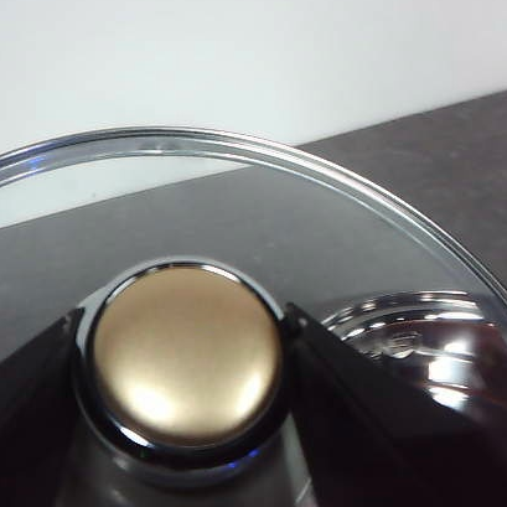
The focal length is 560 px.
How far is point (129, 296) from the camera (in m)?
0.109
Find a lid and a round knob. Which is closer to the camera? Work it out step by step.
Lid: pixel (181, 234), depth ≈ 77.2 cm
Round knob: pixel (187, 352), depth ≈ 10.1 cm
Comparison: 10.1 < 77.2
Answer: round knob
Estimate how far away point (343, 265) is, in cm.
66.4
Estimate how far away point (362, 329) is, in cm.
41.5
